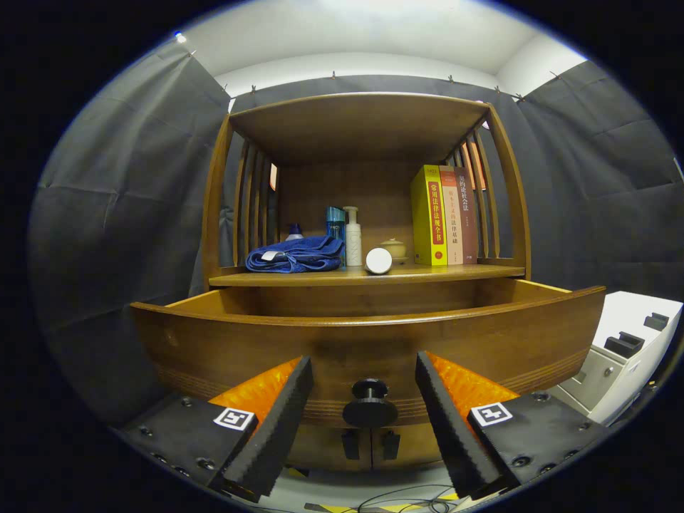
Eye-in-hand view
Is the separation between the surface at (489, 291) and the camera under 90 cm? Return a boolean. true
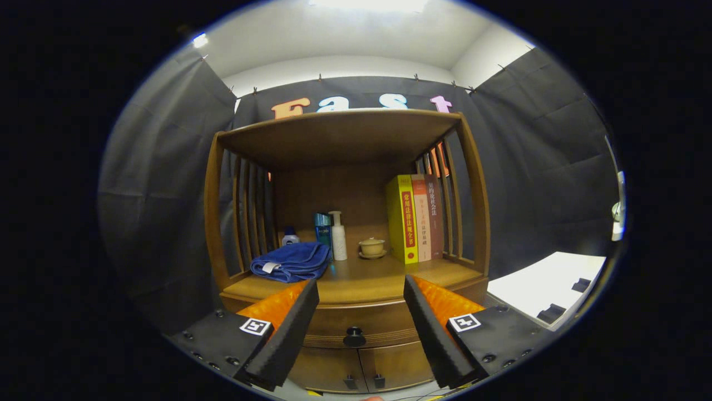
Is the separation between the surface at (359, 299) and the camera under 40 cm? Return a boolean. true
